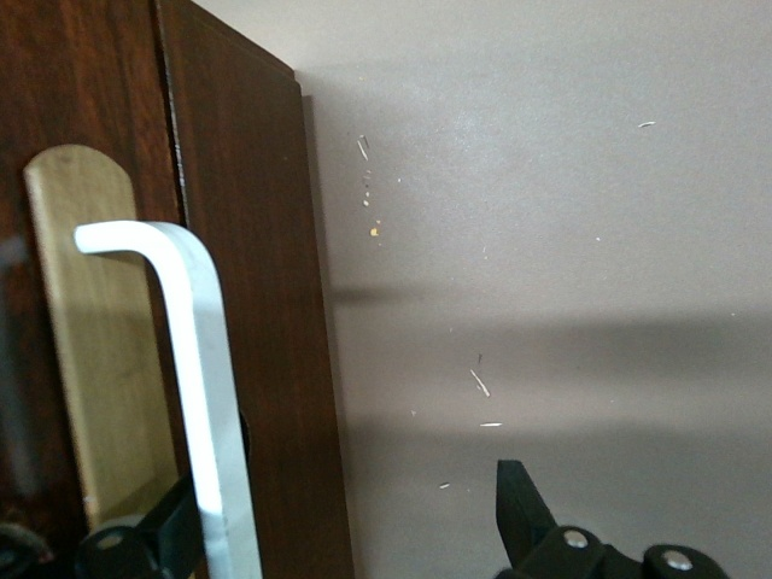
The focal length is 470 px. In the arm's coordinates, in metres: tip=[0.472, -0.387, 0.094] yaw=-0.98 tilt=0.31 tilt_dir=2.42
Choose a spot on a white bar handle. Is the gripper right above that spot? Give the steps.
White bar handle: at (181, 259)
Going straight down, the gripper lands at: (424, 377)
Offset right in the image ~ -0.026 m
Offset up in the image ~ 0.079 m
Image right, in the arm's axes = (cos(yaw), sin(yaw)) = (cos(-0.98), sin(-0.98)) = (0.557, -0.830)
Image up, in the arm's axes = (-sin(yaw), cos(yaw)) = (0.830, 0.557)
Move = offset right * image right + offset up * image up = -0.026 * (0.557, -0.830) + 0.079 * (0.830, 0.557) = (0.051, 0.066) m
Goal = tip + move = (0.472, -0.387) + (0.051, 0.066) = (0.523, -0.321) m
Length of the move = sqrt(0.051**2 + 0.066**2) = 0.083 m
Lined up (within 0.02 m)? 0.083 >= 0.02, so no
